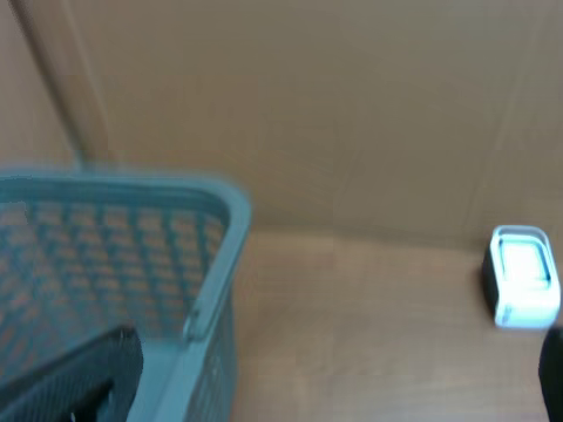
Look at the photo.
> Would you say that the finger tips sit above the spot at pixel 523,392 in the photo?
Yes
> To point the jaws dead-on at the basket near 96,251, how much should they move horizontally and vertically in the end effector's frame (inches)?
10.1 inches left; 5.7 inches down
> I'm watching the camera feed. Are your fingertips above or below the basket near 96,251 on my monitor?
Below
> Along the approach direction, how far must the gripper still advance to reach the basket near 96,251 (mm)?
About 275 millimeters
